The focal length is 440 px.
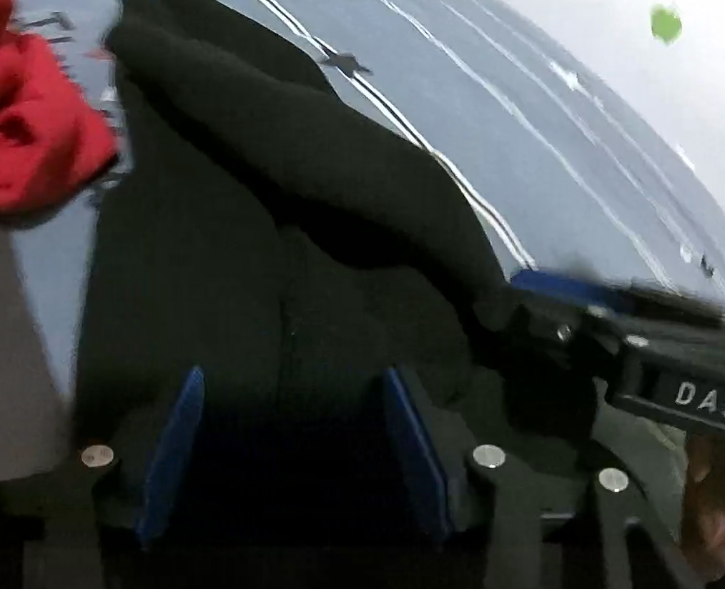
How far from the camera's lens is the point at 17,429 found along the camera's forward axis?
94 mm

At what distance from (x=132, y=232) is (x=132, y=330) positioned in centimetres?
4.1

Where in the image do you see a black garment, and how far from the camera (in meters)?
(249, 187), 0.177 meters

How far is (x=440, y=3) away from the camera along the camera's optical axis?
0.53 m

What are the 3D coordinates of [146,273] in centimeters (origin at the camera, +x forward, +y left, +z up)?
(13.8, 7.4, 0.6)

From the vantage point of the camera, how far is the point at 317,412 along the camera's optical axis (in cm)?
13.6

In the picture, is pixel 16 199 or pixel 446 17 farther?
pixel 446 17

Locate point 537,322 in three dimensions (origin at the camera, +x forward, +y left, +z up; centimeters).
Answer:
(15.8, -6.7, -1.1)

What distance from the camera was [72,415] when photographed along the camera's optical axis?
0.345 feet

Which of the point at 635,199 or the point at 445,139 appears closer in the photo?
the point at 445,139

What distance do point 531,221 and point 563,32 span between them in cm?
79.3

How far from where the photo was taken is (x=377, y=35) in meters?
0.35

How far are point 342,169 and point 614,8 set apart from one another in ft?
3.01

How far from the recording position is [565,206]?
307mm

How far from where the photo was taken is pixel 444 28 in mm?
444

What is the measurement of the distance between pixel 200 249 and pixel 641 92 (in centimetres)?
95.5

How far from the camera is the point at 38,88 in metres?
0.13

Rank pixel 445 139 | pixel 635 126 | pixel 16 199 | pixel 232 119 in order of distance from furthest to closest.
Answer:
pixel 635 126, pixel 445 139, pixel 232 119, pixel 16 199
